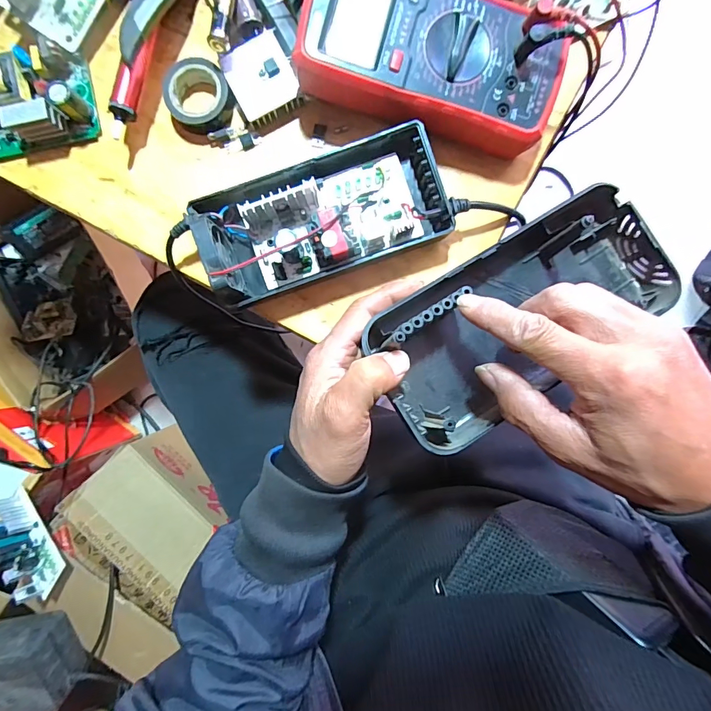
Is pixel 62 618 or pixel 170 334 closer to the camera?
pixel 170 334

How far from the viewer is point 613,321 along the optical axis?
0.21 meters

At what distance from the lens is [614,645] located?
0.22 meters

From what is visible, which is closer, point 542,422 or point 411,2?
point 542,422

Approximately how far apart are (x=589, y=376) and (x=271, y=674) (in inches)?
10.55

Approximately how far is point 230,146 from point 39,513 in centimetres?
58.0

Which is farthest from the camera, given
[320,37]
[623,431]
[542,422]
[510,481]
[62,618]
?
[62,618]

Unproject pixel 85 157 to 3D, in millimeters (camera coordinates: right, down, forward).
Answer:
(-218, -160, 332)

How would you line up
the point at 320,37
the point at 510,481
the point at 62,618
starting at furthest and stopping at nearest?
1. the point at 62,618
2. the point at 510,481
3. the point at 320,37

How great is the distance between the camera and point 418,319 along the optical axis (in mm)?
254

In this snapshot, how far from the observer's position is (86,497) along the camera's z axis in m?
0.56

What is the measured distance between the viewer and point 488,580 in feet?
1.06

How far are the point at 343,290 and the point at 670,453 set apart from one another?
229 millimetres

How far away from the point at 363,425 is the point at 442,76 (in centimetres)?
24.0

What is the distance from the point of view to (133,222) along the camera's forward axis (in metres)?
0.33

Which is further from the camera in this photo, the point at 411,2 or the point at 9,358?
the point at 9,358

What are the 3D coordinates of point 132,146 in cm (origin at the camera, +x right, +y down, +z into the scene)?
(-17.8, -16.7, 32.8)

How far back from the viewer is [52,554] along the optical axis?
558 millimetres

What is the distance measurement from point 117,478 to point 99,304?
404 mm

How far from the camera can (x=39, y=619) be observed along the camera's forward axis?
1.870ft

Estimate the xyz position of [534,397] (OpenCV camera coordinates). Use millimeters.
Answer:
(101, 23, 231)

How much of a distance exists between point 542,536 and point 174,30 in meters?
0.51

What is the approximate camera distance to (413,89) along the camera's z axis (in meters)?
0.28
